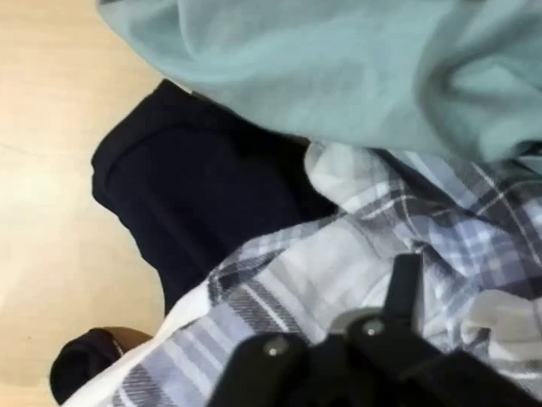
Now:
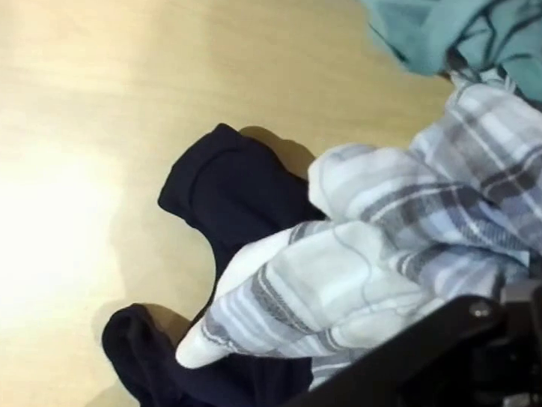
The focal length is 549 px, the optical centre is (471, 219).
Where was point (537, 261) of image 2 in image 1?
moved
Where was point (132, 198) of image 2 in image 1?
[54, 186]
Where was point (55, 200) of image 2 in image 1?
out of view
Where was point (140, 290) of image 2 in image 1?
[81, 314]
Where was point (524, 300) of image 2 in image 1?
on the gripper
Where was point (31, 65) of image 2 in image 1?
out of view
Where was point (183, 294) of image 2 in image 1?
[142, 315]
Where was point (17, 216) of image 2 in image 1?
out of view
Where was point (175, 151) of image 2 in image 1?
[107, 115]
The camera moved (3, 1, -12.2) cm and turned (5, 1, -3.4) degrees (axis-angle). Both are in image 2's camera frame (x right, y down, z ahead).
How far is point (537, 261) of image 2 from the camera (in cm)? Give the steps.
In image 1: it moved, so can't triangulate
Depth ≈ 15.2 cm
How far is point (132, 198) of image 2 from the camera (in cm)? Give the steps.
In image 1: (54, 186)
Lens distortion: small
Corrected for the turn = (54, 186) rotated by (-5, -1, 3.4) degrees = (41, 209)
Disparity in x = 41 − 132 = -91 px
Pixels from centre = 41 − 471 = -430 px
Depth = (focal length × move right − pixels from centre × move ahead) ÷ disparity = (549 × 3 − (-430) × (-12.2)) ÷ (-91) = (1647 − 5246) ÷ (-91) = -3599 ÷ (-91) = 39.5 cm
